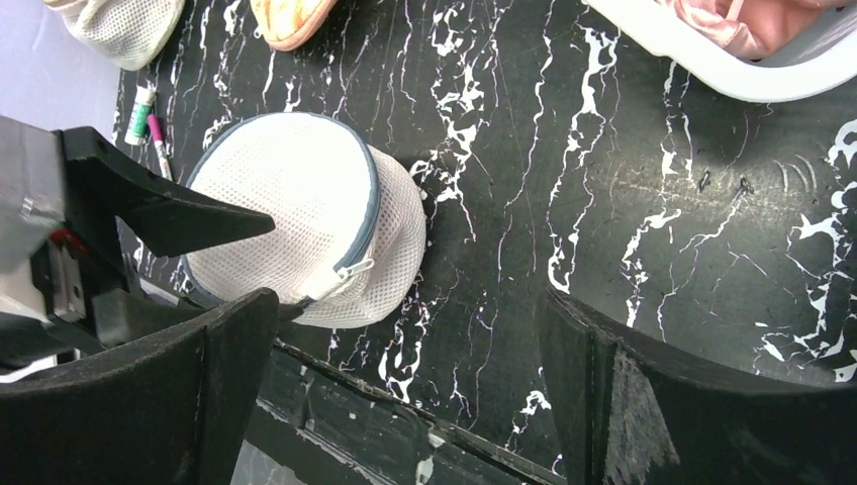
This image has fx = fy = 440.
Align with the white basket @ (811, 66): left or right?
right
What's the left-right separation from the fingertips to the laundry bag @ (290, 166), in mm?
left: 92 millimetres
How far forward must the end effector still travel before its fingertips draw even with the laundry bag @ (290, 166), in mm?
175 millimetres
